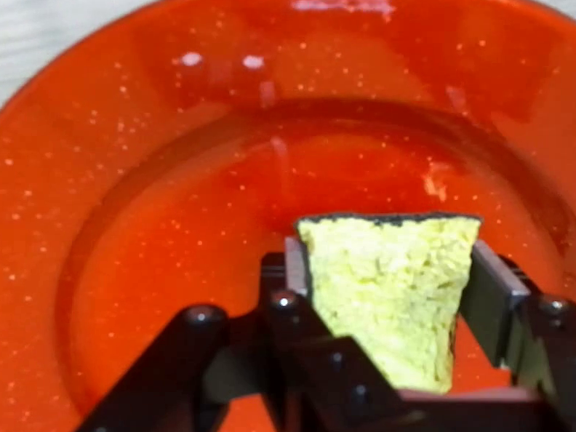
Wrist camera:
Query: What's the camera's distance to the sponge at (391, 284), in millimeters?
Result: 153 millimeters, roughly.
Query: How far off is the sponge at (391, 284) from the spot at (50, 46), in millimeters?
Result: That's roughly 117 millimeters.
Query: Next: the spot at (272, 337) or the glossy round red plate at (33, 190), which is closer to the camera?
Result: It looks like the spot at (272, 337) is nearer.
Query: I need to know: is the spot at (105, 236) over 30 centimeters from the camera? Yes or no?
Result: No.
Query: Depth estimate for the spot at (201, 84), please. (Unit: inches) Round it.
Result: It's about 6 inches away.
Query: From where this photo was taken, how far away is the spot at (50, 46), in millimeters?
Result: Around 149 millimeters.
